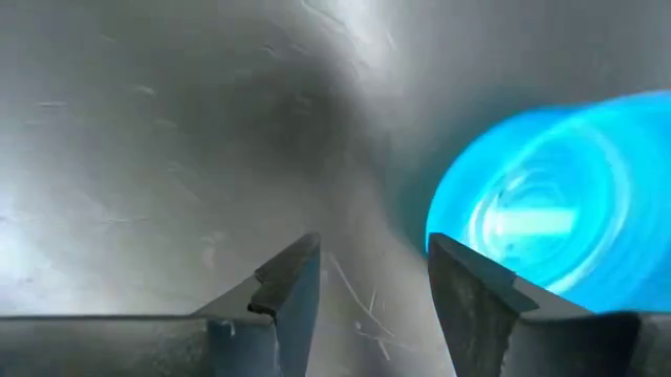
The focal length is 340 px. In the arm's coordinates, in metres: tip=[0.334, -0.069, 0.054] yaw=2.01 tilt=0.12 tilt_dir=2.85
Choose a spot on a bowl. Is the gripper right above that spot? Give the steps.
Bowl: pixel (545, 199)
Spot straight below the gripper: (358, 221)
Error right in the image ≈ 0.075 m
Error up in the image ≈ 0.008 m
Image right, in the arm's axes = (cos(yaw), sin(yaw)) = (cos(2.01), sin(2.01)) = (-0.425, 0.905)
Image up, in the arm's axes = (-sin(yaw), cos(yaw)) = (-0.905, -0.425)
Move = error right × image right + error up × image up = 0.075 × (-0.425, 0.905) + 0.008 × (-0.905, -0.425) = (-0.039, 0.064) m
New position = tip + move = (0.334, -0.069) + (-0.039, 0.064) = (0.295, -0.005) m
Length of the move = √((-0.039)² + 0.064²) = 0.075 m
Lined up (within 0.02 m)? 0.075 ≥ 0.02, so no
